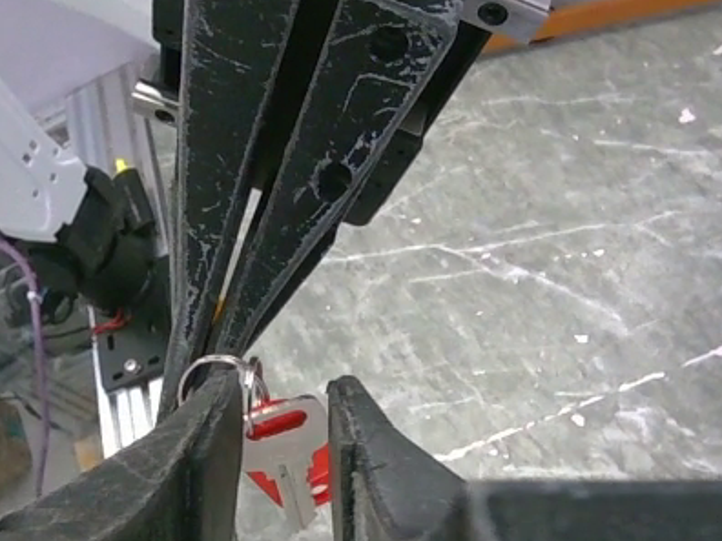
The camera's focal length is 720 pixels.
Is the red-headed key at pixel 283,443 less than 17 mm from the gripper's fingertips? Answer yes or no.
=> no
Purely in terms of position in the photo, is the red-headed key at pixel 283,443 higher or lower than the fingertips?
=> lower
